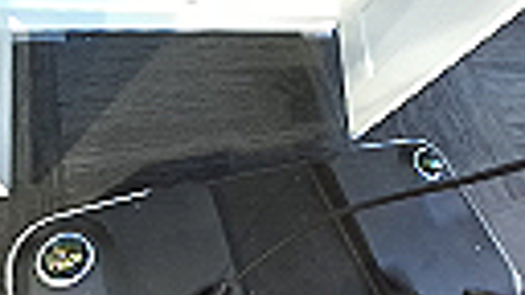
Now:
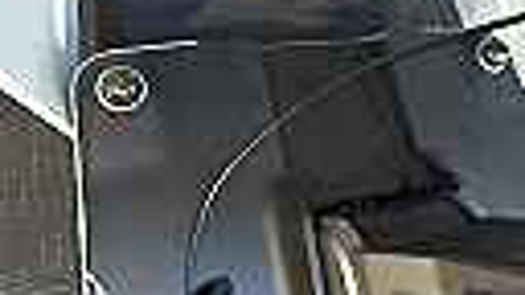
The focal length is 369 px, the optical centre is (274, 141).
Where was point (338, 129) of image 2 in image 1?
[298, 258]
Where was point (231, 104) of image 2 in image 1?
[186, 254]
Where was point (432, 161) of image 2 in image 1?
[397, 285]
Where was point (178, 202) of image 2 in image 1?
out of view
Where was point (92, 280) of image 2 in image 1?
out of view
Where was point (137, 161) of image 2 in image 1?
out of view
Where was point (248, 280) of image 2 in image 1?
out of view
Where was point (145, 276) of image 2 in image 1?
out of view
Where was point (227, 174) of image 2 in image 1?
out of view
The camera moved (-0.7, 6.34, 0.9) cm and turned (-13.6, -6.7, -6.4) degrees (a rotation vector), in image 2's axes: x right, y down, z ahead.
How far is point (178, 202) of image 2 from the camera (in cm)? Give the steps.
Match in image 1: out of view, so can't triangulate
Depth ≈ 40.3 cm
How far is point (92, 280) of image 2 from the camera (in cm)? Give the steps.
Match in image 1: out of view, so can't triangulate
Depth ≈ 36.1 cm
